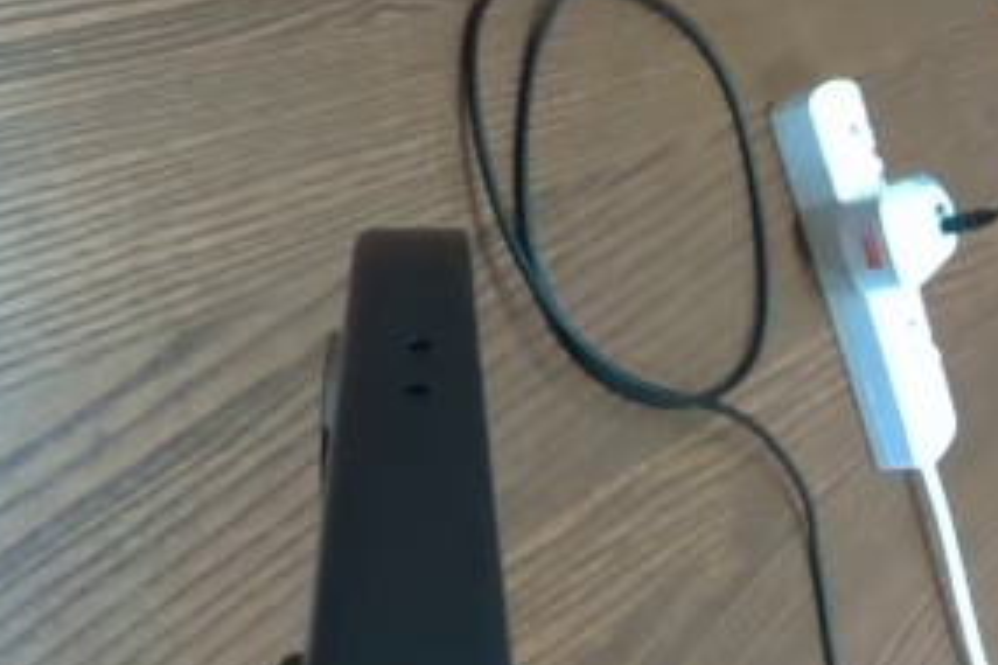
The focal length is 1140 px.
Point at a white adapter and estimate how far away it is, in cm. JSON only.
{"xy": [873, 218], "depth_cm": 55.3}
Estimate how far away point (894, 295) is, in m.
0.59
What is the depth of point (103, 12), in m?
0.34
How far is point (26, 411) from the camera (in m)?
0.31
